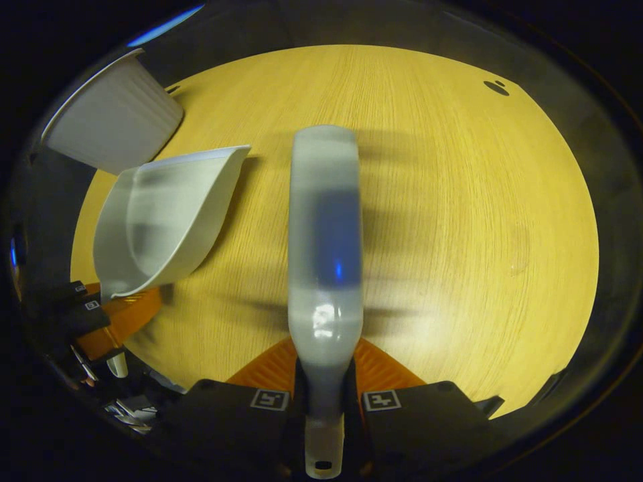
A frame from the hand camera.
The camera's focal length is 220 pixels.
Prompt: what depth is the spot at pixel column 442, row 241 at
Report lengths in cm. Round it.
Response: Around 16 centimetres.

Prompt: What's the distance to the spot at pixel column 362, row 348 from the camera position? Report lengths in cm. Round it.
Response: It's roughly 11 centimetres from the lens.

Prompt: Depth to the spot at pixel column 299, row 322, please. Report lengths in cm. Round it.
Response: Somewhere near 9 centimetres.

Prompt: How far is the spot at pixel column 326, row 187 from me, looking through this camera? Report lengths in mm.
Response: Roughly 97 millimetres.

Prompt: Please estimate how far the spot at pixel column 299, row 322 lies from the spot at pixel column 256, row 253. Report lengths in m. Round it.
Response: About 0.10 metres.

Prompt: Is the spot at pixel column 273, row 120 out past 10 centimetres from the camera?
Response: yes

